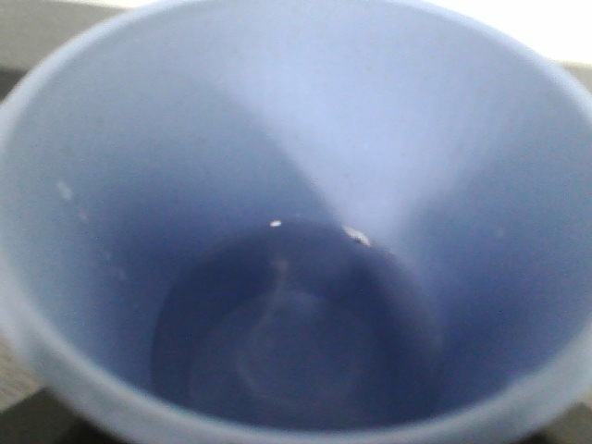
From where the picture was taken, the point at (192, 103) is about 9.0 centimetres away.
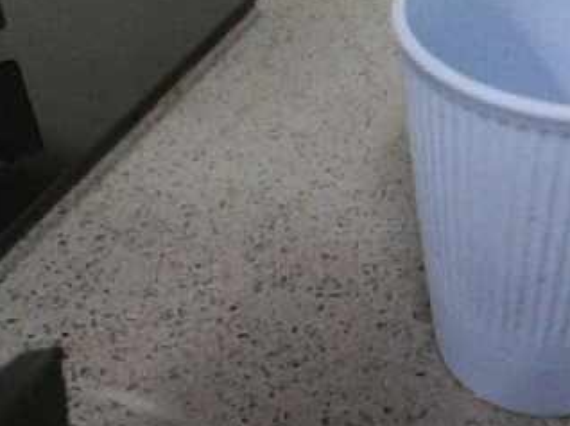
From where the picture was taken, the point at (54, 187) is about 31.9 centimetres away.
